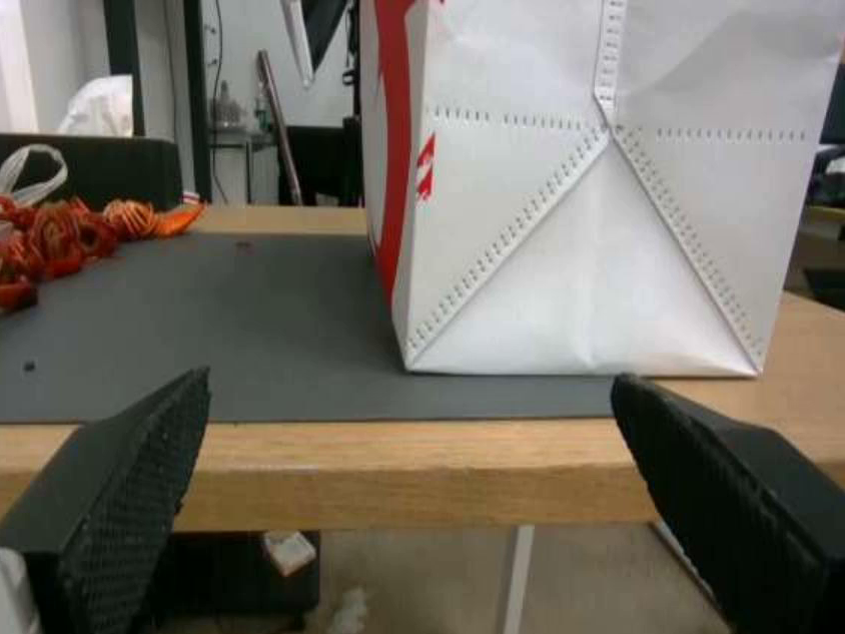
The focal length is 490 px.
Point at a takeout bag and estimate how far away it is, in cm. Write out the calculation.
Pixel: (588, 201)
Edge pixels: (410, 184), (805, 188)
Apparent size = sqrt((805 - 410)**2 + (188 - 184)**2) = 395 px
Real size ~ 19.4 cm
Depth = focal length * real size / apparent size = 490 * 19.4 / 395 = 24.1 cm
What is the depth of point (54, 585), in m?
0.07
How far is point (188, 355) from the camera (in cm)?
27.0
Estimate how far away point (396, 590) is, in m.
1.30
